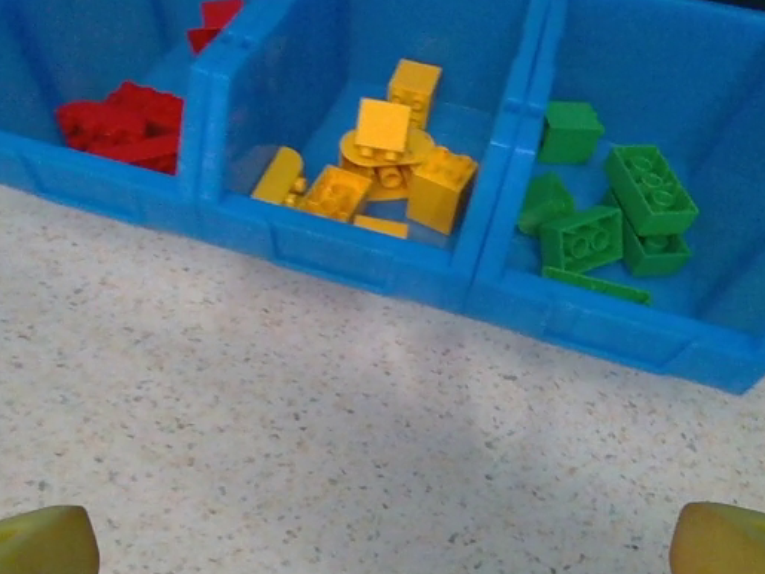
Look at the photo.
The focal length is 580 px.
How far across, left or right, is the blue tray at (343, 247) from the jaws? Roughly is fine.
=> Left 18 millimetres.
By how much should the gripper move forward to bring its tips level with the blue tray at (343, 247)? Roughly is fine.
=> Approximately 224 millimetres.
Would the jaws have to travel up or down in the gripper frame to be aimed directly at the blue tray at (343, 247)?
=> Down.
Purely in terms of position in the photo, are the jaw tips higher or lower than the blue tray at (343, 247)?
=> Lower.
